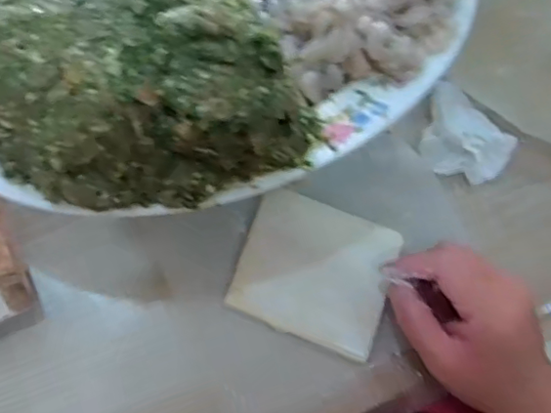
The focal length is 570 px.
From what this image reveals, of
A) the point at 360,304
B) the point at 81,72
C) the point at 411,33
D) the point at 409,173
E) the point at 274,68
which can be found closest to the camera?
the point at 81,72

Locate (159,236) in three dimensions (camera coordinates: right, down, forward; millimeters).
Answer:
(-80, 21, 385)

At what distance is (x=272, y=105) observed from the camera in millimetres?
287

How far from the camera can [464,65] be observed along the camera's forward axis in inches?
16.30

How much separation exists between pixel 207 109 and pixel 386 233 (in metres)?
0.198

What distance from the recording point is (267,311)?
383 millimetres

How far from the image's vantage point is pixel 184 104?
25.6cm

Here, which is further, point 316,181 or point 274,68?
point 316,181

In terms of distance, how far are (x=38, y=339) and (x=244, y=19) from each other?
0.818 ft

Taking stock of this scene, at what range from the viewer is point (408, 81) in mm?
339

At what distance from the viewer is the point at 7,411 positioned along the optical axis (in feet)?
1.149

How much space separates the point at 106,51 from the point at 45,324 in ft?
0.687

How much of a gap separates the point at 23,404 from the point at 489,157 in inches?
14.27

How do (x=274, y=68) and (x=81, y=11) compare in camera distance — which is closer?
(x=81, y=11)

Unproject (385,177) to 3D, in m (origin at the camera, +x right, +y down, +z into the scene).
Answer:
(0.079, -0.021, 0.433)

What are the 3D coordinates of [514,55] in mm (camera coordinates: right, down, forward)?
(151, -97, 393)

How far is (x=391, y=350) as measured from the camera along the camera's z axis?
0.393 meters

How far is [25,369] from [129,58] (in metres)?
0.229

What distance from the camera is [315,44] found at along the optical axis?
34.2cm

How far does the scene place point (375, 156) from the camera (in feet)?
1.436

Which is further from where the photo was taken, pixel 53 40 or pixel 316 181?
pixel 316 181

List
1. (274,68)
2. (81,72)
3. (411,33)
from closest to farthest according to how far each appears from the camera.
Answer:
(81,72) < (274,68) < (411,33)

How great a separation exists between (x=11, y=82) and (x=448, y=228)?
303 mm
